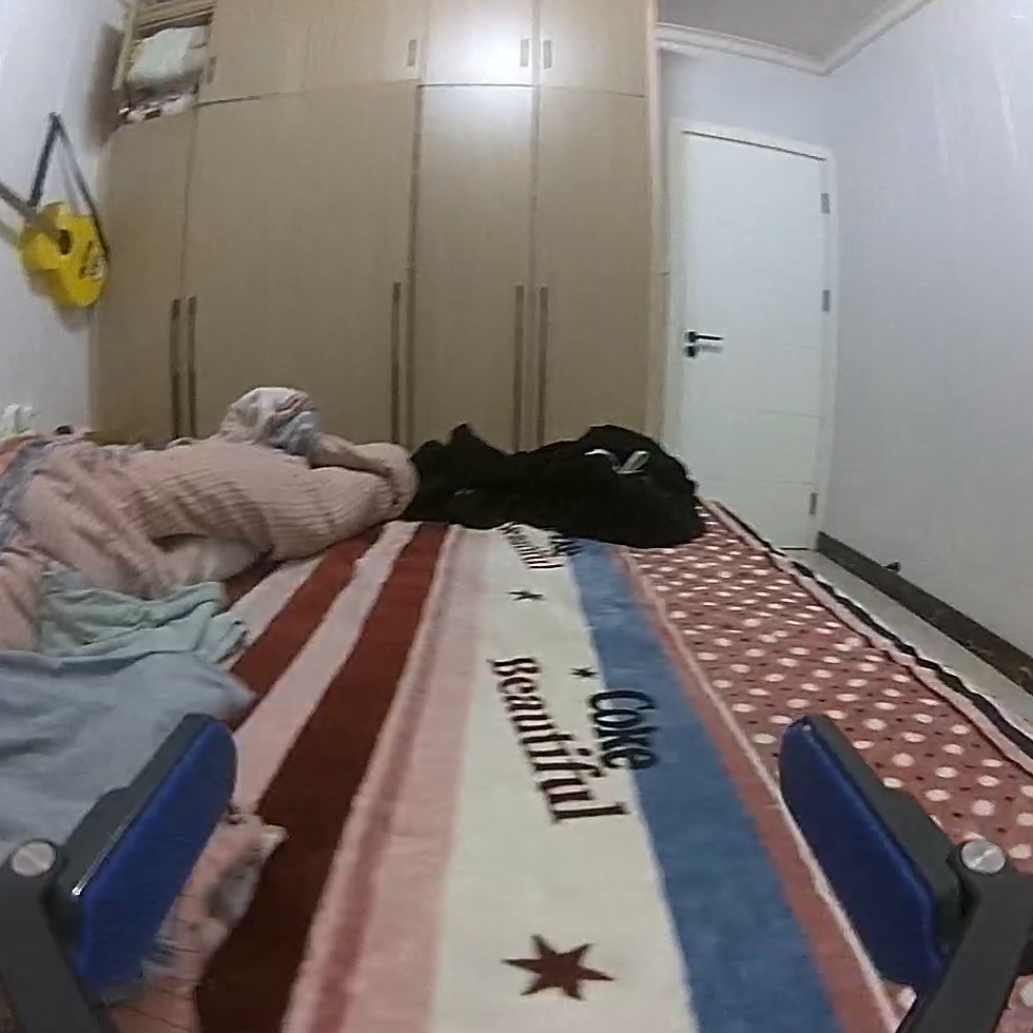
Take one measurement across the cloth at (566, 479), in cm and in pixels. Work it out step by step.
True span ≈ 60.1 cm
Opposite edges: (413, 461), (697, 495)
Span in pixels = √((697 - 413)² + (495 - 461)²) = 286 px
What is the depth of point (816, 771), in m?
0.095
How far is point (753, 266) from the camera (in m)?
2.686
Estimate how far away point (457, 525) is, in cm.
129.2
